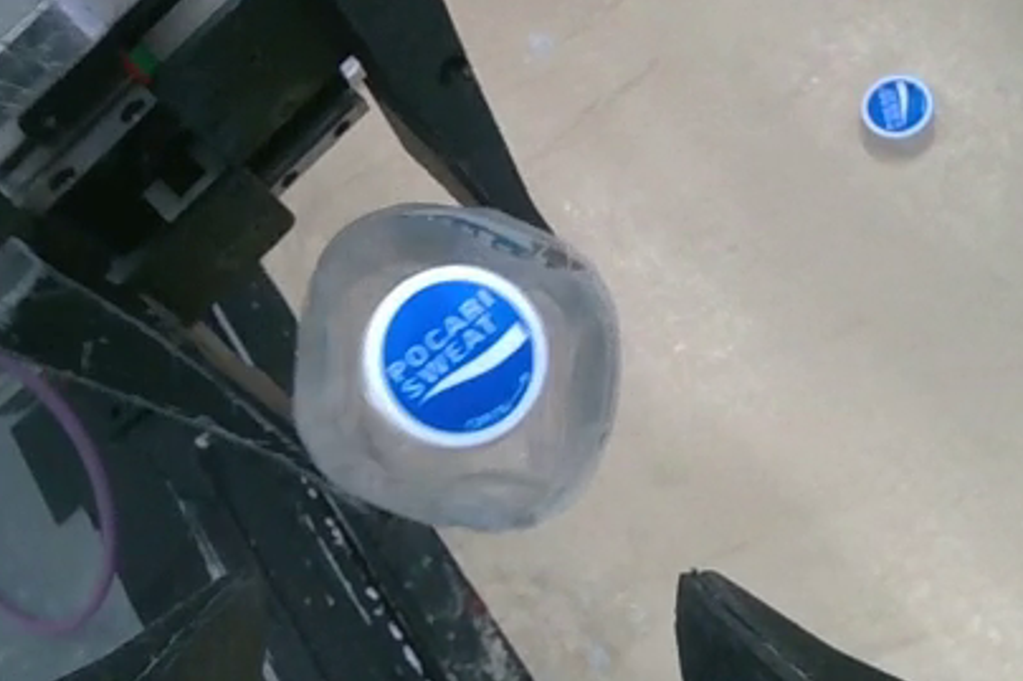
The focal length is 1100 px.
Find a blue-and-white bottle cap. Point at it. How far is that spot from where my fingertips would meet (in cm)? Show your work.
Where the fingertips would meet: at (470, 596), depth ~ 14.6 cm
Blue-and-white bottle cap: at (457, 348), depth ~ 17.5 cm
Ahead = object depth - fingertip depth = 17.5 - 14.6 = 2.9 cm
Right of the fingertips ~ -0.3 cm
Down from the fingertips ~ -3.2 cm
Straight-line distance = sqrt(ahead**2 + right**2 + down**2) = sqrt(2.9**2 + (-0.3)**2 + (-3.2)**2) = 4.3 cm
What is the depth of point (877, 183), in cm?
47.9
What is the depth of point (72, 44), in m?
0.17
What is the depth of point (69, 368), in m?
0.23
